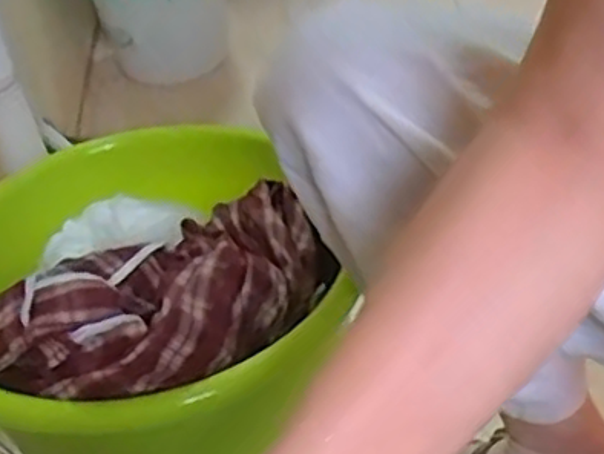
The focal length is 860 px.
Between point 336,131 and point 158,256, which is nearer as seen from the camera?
point 336,131

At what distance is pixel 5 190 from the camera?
2.320 feet

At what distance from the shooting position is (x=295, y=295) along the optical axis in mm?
586

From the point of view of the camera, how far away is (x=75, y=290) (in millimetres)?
551

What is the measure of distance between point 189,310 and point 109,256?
140 mm

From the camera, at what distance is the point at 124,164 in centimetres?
72.7

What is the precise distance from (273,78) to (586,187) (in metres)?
0.227

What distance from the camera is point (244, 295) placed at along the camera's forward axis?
54.4cm

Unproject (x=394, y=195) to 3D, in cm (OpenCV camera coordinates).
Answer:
(4.8, -1.6, 44.7)

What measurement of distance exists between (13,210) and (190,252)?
0.174 meters

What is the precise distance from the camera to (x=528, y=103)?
326mm

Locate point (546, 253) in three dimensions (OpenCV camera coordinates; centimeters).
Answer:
(9.2, 1.0, 31.7)

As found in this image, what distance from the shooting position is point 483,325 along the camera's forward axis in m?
0.306

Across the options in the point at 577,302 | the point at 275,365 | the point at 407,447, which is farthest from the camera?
the point at 275,365

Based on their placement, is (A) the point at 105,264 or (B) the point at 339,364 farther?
(A) the point at 105,264

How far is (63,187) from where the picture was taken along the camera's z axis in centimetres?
71.5

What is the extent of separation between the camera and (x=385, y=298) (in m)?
0.315

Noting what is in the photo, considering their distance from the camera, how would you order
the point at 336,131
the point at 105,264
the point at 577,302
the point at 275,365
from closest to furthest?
1. the point at 577,302
2. the point at 336,131
3. the point at 275,365
4. the point at 105,264

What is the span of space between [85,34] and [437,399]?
135.1cm

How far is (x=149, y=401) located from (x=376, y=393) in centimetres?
25.2

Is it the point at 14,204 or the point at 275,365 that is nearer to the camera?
the point at 275,365

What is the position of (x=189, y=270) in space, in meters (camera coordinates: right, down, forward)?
(-0.071, 0.029, 0.561)

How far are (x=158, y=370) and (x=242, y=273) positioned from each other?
87 mm
